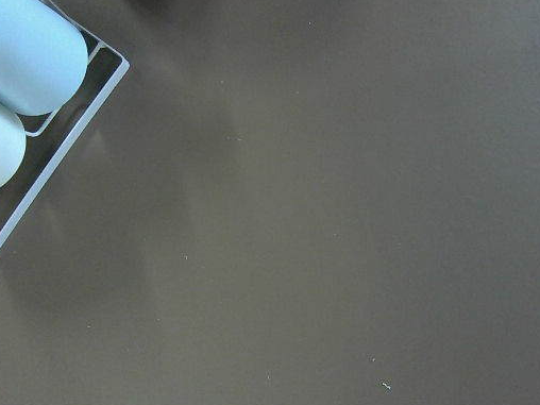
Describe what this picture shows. A mostly empty, dark grey-brown surface with a few pale specks, and a pale frame with two light-coloured rounded objects in the upper left corner.
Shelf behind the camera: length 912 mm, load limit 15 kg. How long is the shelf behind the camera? 912 mm
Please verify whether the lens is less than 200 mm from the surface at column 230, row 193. No.
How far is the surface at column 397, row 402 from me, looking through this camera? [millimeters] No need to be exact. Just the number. 407
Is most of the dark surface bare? Yes, most of the dark surface is bare.
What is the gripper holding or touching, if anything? Nothing that can be seen
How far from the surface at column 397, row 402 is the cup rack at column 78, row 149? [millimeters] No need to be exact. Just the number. 348
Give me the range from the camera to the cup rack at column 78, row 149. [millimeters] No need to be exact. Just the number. 435
